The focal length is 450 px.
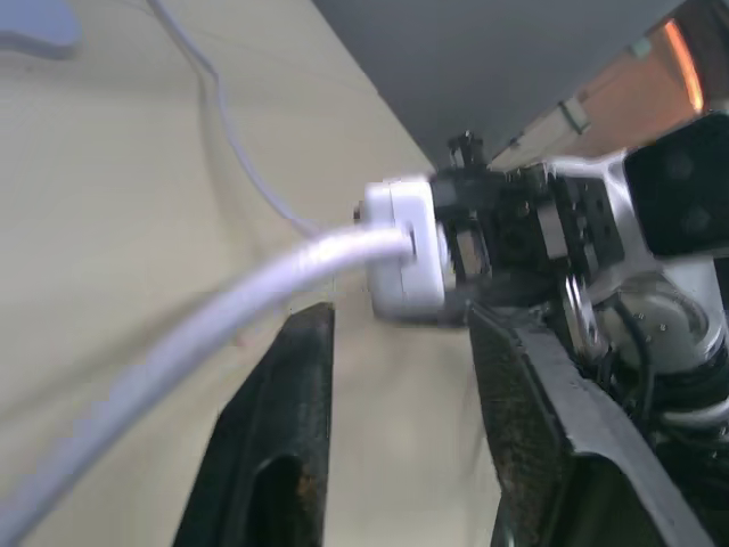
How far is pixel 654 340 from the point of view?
0.24 meters

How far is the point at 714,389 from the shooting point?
0.25 meters

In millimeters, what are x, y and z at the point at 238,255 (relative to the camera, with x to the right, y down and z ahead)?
(-63, -10, 225)

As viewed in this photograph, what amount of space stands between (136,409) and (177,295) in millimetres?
115

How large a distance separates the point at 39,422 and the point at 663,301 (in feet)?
0.89

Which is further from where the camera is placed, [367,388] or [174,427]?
[367,388]

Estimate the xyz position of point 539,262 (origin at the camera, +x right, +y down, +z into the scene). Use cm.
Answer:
(6.4, -0.5, 16.5)

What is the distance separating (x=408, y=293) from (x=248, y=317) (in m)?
0.04

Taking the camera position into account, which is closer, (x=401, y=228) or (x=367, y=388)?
(x=401, y=228)

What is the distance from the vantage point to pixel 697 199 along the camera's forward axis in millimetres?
145

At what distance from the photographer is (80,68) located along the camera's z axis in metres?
0.21

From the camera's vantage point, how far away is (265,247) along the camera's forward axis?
245 mm

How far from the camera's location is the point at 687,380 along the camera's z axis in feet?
0.82

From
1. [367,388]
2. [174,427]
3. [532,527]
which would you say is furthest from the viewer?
[367,388]

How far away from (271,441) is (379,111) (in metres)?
0.57

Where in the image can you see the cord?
(205, 319)

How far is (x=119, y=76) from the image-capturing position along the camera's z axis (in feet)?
0.75

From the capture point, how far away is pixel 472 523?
0.25 meters
